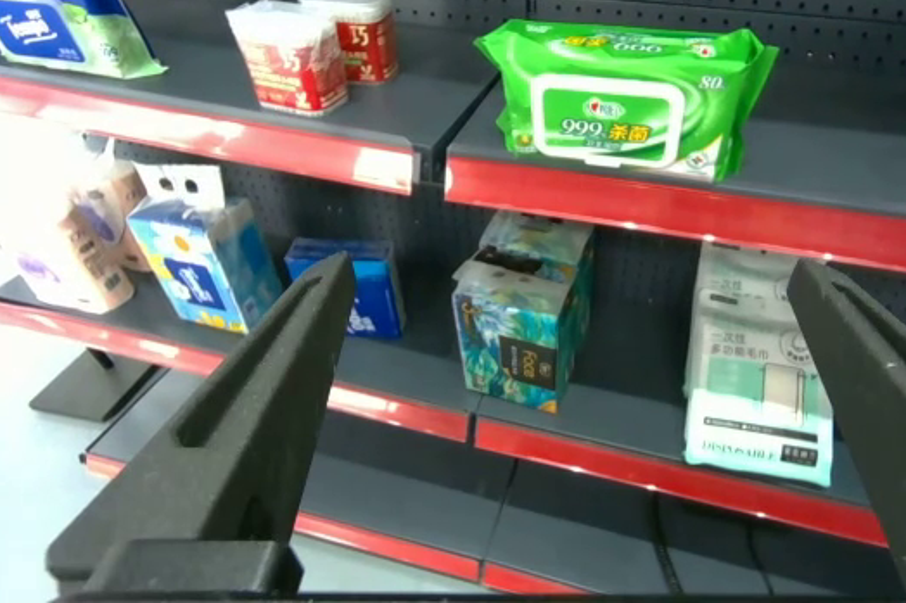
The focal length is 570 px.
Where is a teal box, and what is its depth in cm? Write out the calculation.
Pixel: (201, 246)
Opposite edges: (160, 285), (258, 232)
Apparent size = √((258 − 160)² + (285 − 232)²) = 111 px
Real size ≈ 15.6 cm
Distance = focal length × real size ÷ apparent size = 570 × 15.6 ÷ 111 = 80.1 cm
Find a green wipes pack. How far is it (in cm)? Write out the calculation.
Pixel: (628, 95)
Opposite edges: (505, 95), (752, 105)
Apparent size = √((752 − 505)² + (105 − 95)²) = 247 px
Real size ≈ 18.6 cm
Distance = focal length × real size ÷ apparent size = 570 × 18.6 ÷ 247 = 42.9 cm
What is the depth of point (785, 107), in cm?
57.1
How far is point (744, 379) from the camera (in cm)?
72.0
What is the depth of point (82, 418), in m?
1.258
